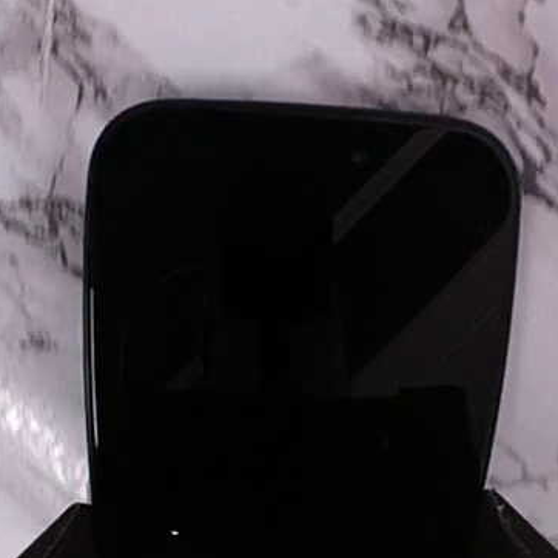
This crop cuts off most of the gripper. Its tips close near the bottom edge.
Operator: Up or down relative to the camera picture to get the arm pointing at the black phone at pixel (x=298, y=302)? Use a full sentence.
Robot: To point straight at the black phone at pixel (x=298, y=302), the robot's hand shifts in its camera picture up.
